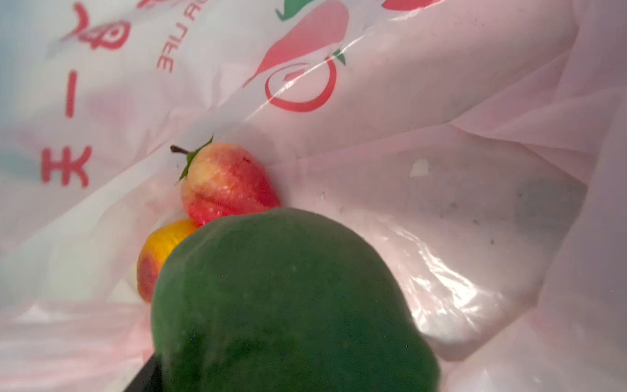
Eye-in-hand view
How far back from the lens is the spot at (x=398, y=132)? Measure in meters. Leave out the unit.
0.188

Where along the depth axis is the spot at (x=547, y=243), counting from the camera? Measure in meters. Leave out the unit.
0.160

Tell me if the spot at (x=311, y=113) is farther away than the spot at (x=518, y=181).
Yes

